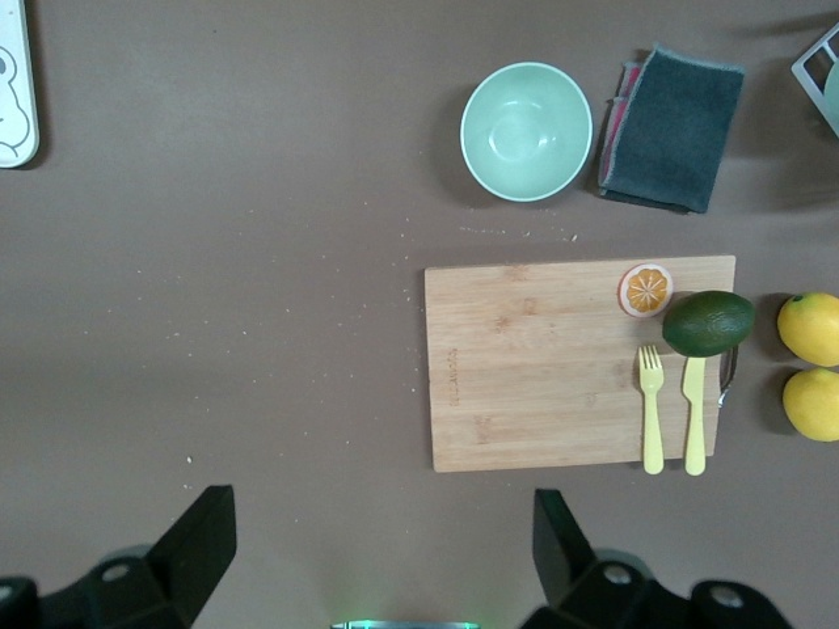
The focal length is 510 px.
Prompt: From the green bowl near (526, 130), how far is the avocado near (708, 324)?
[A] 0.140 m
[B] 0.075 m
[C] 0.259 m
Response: [C]

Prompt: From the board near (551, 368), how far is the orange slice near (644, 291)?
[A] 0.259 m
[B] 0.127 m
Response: [B]

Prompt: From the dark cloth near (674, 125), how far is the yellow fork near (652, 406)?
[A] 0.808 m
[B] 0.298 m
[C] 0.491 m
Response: [B]

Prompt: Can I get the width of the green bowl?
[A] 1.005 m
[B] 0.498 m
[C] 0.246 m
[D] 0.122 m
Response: [D]

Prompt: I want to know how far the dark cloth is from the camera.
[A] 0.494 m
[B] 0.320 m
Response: [A]

